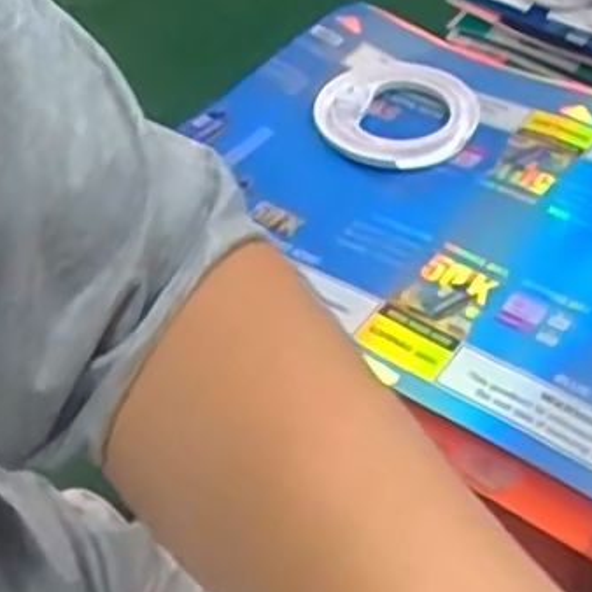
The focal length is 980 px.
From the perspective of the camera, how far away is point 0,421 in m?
0.32

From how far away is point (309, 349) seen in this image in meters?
0.30

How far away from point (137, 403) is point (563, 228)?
1.583ft

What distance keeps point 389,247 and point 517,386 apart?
14.8cm

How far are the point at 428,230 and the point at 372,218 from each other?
0.04m

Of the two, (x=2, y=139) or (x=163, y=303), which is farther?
(x=163, y=303)

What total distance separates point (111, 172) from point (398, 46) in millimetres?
650

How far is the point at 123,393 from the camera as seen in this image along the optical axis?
31.1 centimetres

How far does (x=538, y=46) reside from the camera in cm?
143.3

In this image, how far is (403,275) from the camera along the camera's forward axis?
687mm

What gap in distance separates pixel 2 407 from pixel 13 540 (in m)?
0.16

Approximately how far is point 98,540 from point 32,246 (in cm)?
27.7

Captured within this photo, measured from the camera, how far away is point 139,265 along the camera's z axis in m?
0.30

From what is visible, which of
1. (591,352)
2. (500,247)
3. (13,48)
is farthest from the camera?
(500,247)

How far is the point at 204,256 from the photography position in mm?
320

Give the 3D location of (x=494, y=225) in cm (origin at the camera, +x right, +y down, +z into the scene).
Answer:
(14.8, -5.3, 72.0)

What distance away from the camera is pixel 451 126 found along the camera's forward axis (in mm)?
772

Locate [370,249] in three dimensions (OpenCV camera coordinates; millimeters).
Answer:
(54, -34, 699)

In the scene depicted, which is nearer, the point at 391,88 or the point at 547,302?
the point at 547,302

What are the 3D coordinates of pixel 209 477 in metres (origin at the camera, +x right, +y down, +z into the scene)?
(-0.024, 0.051, 0.285)

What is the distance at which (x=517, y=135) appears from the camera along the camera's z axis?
793 mm

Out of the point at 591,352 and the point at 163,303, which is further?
the point at 591,352

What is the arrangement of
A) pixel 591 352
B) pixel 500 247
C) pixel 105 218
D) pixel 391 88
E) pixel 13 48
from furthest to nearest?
1. pixel 391 88
2. pixel 500 247
3. pixel 591 352
4. pixel 105 218
5. pixel 13 48
